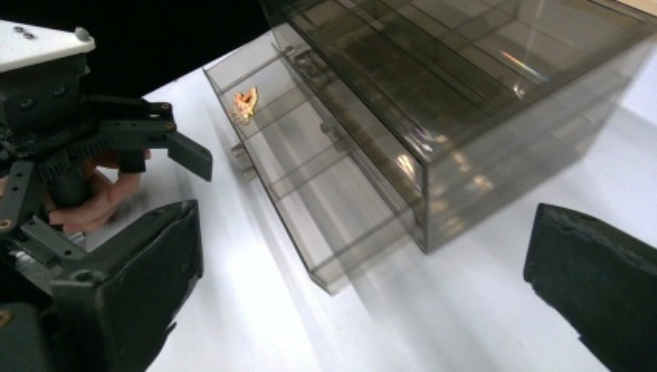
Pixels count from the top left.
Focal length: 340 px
For this image, determine the depth of pixel (316,323). Report lengths in millimetres. Return JSON. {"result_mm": 220}
Which one is farther, camera-wise: pixel (316,197) or pixel (526,90)? Return JSON. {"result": "pixel (316,197)"}
Tell me how far into the scene pixel (31,120) sits, measured from the camera. Report lengths in millimetres. Return JSON. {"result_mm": 208}
Which one is more distant from the lens: pixel (423,191) or pixel (389,344)? Return JSON. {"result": "pixel (389,344)"}
Along the viewing direction, how far away is pixel (62,259)? Report lengths in millimetres. Return JSON. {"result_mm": 174}
